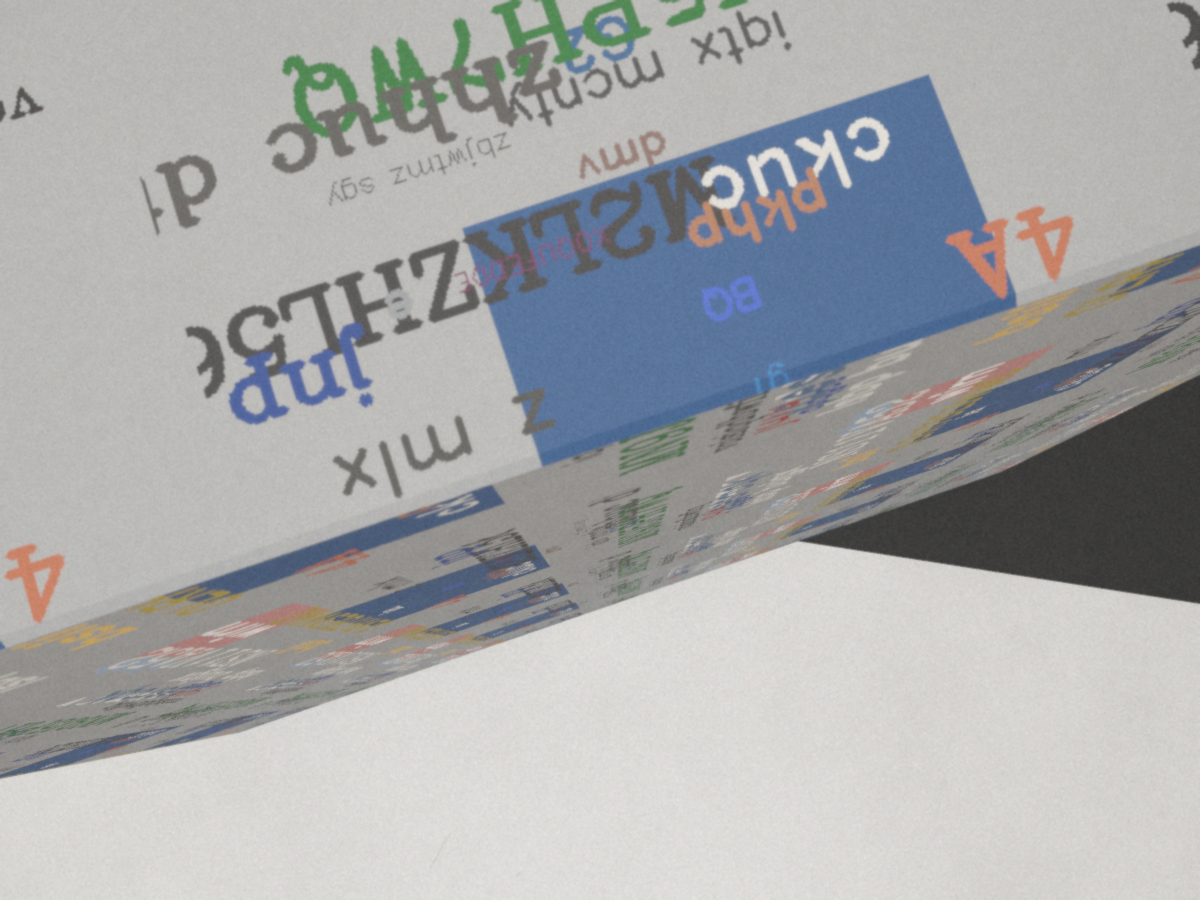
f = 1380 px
- Say the depth of the point at (952,486). Reply in plain English.
- Around 35 cm.
- Give me the depth of the point at (825,123). Reply in plain English.
- Somewhere near 9 cm.
- Along the viewing direction, how far away is the point at (151,735)? Reply in plain English.
- 24 cm or so.
- Compare the depth of the point at (625,415) and the point at (1152,773); which is closer to the camera? Reply in plain English.
- the point at (625,415)
